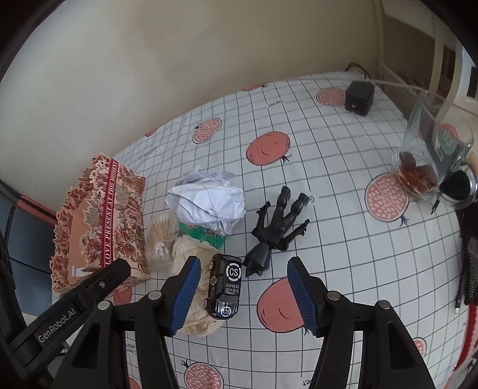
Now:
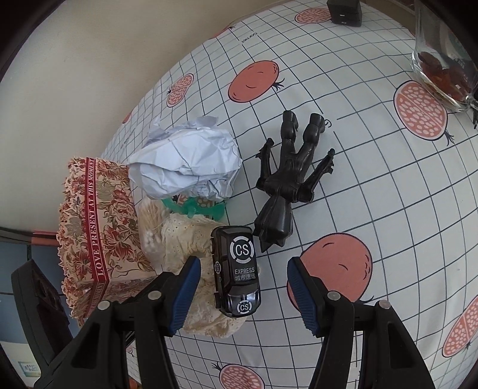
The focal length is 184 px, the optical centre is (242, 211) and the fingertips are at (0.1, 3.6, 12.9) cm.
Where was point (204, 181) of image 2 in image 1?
[218, 220]
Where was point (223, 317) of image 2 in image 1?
[208, 317]
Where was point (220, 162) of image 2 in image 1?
[232, 211]
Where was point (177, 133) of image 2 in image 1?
[208, 181]
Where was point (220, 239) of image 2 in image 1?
[220, 262]
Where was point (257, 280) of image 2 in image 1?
[238, 295]
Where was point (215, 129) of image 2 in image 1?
[235, 187]
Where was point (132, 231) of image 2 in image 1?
[138, 236]
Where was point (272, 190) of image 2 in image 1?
[262, 238]
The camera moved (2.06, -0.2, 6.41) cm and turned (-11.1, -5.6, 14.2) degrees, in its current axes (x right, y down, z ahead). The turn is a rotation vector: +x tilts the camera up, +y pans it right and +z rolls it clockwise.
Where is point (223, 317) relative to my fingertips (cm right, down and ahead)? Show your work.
Same point in image 1: (208, 317)
Lens distortion: too large to triangulate
Depth by eye ~ 12.9 cm
Right of the camera ~ -1.5 cm
Down from the camera ~ 8.5 cm
From the fingertips = (right, down, depth) - fingertips = (-1.5, 8.5, 12.9) - (0.1, 3.6, 12.9) = (-1.6, 4.9, 0.0) cm
Would the fingertips close on that exact spot? no
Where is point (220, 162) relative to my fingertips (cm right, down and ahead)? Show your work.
Same point in image 1: (232, 211)
Lens distortion: small
Corrected for the turn = (232, 211) rotated by (11.1, 5.6, -14.2) degrees = (246, 176)
Parallax in x = 246 - 220 = 26 px
Pixels from centre = 246 - 242 = 4 px
Depth = (focal length * move right - pixels from centre * move ahead) / parallax = (184 * 2.06 - 4 * 6.41) / 26 = (379.04 - 25.64) / 26 = 353.4 / 26 = 13.6 cm
Right of the camera = (x - centre x) * depth / focal length = (220 - 242) * 13.6 / 184 = -1.6 cm
Down from the camera = (y - centre y) * depth / focal length = (162 - 211) * 13.6 / 184 = -3.6 cm
From the fingertips = (right, down, depth) - fingertips = (-1.6, -3.6, 13.6) - (0.1, 3.6, 12.9) = (-1.7, -7.2, 0.7) cm
Would the fingertips close on that exact spot? no
